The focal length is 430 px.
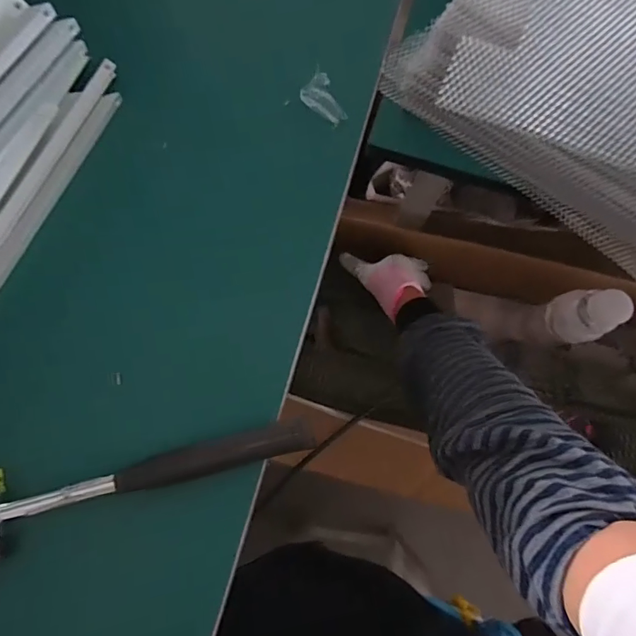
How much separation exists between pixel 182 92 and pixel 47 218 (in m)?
0.20

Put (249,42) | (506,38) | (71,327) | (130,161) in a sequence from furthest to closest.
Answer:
1. (249,42)
2. (130,161)
3. (71,327)
4. (506,38)

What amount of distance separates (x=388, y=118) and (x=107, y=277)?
0.30m

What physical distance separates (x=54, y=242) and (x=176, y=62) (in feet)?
0.73

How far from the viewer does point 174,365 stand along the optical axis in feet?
1.46

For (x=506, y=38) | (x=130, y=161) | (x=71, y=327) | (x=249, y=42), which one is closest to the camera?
(x=506, y=38)

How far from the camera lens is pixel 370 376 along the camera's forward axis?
646mm

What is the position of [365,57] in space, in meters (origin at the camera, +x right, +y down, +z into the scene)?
(0.052, -0.290, 0.484)

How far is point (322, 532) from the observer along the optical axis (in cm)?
96.1

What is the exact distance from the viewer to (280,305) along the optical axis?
1.702 feet

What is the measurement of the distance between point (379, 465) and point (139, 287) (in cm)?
39.8

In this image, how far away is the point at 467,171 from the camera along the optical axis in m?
0.40

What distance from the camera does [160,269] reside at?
0.45 meters

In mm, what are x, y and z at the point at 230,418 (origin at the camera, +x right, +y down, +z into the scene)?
(-94, 108, 468)

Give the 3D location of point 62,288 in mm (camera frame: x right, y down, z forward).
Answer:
(-222, -26, 378)

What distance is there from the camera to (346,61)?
48.8 cm

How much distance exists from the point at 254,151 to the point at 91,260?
0.713 ft

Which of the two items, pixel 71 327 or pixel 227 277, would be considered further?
pixel 227 277

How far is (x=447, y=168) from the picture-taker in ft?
1.36

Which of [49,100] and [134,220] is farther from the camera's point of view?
[134,220]

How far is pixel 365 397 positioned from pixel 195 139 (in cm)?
40.9

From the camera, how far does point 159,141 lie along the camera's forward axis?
44.4 cm

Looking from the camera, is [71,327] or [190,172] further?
[190,172]
